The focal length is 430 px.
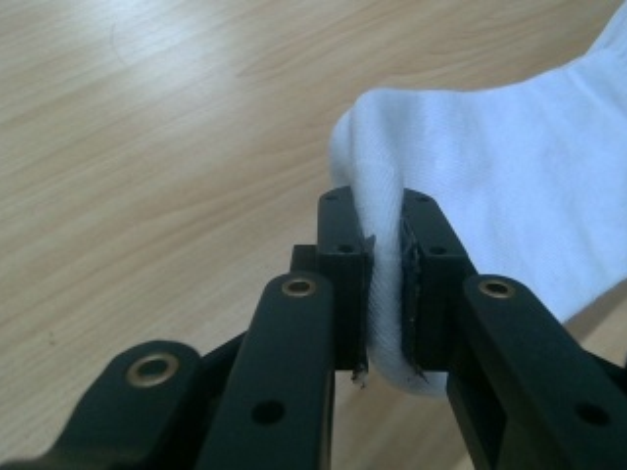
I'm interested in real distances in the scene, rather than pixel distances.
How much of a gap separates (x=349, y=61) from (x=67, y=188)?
164mm

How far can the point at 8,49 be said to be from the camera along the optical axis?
0.854ft

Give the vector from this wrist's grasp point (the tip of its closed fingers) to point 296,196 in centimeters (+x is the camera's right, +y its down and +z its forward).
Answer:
(-2.6, -2.0, 9.4)

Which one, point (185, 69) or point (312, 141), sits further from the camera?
point (185, 69)

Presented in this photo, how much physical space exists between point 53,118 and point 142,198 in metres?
0.076

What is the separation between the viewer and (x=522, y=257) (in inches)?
5.24

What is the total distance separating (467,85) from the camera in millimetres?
237

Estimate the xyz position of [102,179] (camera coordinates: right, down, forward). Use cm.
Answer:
(-10.1, -2.7, 21.3)

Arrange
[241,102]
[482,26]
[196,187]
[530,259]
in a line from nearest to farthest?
[530,259], [196,187], [241,102], [482,26]

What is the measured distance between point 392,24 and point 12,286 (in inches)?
9.75

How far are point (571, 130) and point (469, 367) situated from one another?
0.427 ft

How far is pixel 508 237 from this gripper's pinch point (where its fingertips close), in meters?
0.052

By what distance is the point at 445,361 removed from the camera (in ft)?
0.278

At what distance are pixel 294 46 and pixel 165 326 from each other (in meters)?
0.178

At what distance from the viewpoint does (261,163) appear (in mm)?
215

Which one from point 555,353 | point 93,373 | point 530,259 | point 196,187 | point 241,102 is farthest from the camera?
point 241,102

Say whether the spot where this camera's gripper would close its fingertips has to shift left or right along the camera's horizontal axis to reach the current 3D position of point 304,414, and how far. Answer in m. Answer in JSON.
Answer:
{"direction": "left", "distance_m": 0.019}

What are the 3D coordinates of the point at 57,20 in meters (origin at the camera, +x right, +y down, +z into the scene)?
(-0.157, -0.132, 0.273)

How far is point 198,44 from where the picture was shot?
26.0cm

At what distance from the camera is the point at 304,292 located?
0.077 metres

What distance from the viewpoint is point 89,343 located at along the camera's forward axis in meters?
0.175

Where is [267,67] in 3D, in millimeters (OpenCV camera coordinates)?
(-26, -97, 248)

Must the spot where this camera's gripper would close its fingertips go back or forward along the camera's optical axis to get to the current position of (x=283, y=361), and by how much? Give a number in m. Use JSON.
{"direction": "back", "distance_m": 0.050}

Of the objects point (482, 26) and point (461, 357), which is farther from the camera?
point (482, 26)

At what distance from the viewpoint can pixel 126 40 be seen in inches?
10.35

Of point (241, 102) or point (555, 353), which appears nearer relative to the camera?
point (555, 353)

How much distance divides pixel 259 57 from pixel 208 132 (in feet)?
0.202
